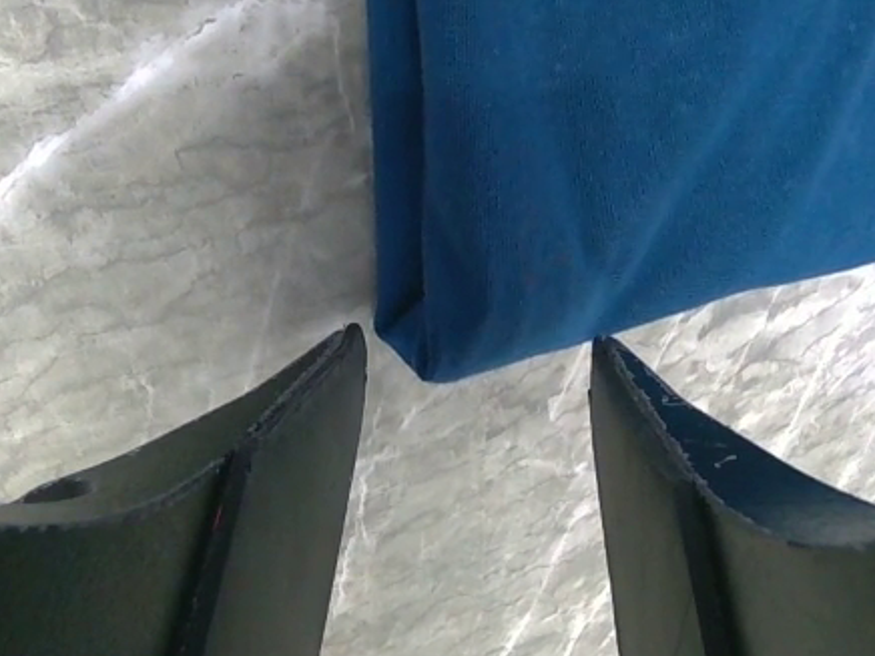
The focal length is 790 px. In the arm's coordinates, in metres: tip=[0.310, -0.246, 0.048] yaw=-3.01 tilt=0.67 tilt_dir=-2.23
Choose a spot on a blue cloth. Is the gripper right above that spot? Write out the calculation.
Blue cloth: at (717, 37)
Going straight down, the gripper lands at: (426, 300)
Offset right in the picture ≈ 0.070 m
Offset up in the picture ≈ 0.051 m
Picture right, in the arm's axes = (cos(yaw), sin(yaw)) = (cos(-3.01), sin(-3.01)) = (-0.991, -0.131)
Picture up, in the arm's axes = (-sin(yaw), cos(yaw)) = (0.131, -0.991)
Move = offset right · picture right + offset up · picture up = 0.070 · (-0.991, -0.131) + 0.051 · (0.131, -0.991) = (-0.063, -0.060) m
Target = tip + move = (0.310, -0.246) + (-0.063, -0.060) = (0.247, -0.306) m
Distance to move = √((-0.063)² + (-0.060)²) = 0.087 m
Lined up (within 0.02 m)? 0.087 ≥ 0.02, so no
